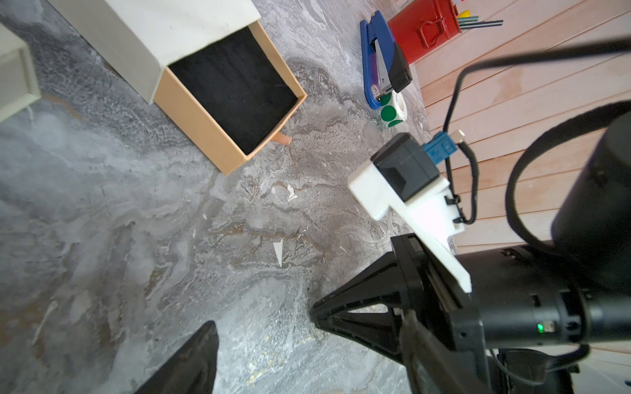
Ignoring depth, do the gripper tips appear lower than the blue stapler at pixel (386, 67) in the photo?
Yes.
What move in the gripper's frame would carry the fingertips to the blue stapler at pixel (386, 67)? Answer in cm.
You'd move 11.3 cm to the right, 10.6 cm up and 30.9 cm forward.
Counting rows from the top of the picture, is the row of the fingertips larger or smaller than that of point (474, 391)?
The row number is smaller for the fingertips.
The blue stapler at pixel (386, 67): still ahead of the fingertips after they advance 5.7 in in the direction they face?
yes
